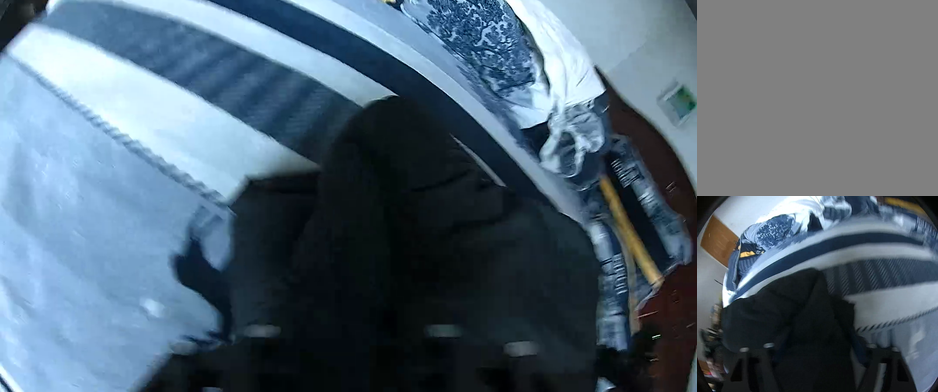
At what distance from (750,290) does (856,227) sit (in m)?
0.608

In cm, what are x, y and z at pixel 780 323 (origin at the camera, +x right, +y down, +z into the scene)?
(-6.9, 3.9, 15.5)

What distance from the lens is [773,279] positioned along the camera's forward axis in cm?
32.8

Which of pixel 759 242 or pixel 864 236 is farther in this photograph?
pixel 759 242

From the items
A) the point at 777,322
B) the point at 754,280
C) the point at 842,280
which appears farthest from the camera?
the point at 754,280

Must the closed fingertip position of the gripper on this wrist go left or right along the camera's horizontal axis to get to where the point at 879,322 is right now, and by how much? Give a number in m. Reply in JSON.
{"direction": "right", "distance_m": 0.112}

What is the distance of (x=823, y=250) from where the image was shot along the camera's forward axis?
0.277 m

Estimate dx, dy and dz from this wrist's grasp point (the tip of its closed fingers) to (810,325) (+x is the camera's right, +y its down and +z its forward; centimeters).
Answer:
(-1.6, 0.1, 2.0)

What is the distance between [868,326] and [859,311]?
0.035 meters

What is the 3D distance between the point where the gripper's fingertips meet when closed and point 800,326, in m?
0.037

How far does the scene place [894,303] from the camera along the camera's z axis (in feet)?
0.460

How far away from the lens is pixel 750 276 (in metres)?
0.492

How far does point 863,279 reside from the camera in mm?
186

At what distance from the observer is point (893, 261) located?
16.7 centimetres

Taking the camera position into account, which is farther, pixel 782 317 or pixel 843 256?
pixel 843 256

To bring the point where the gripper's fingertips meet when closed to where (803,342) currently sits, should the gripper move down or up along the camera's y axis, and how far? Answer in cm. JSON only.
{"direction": "down", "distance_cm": 2.7}

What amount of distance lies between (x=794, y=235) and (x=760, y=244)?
0.304 metres

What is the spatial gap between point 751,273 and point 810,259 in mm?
533

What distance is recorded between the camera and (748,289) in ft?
1.414

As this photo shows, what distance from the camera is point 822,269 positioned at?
0.242 m

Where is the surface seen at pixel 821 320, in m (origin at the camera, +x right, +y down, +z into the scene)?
(0.004, 0.031, 0.152)

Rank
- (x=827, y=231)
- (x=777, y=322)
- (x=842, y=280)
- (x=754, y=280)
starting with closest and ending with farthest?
(x=777, y=322)
(x=842, y=280)
(x=827, y=231)
(x=754, y=280)

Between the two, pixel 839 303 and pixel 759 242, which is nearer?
pixel 839 303

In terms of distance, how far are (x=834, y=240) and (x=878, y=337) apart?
1.073ft

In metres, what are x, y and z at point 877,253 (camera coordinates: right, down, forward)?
(0.163, -0.135, 0.194)

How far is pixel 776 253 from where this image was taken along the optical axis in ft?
1.421

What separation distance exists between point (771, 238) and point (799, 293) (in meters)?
0.551
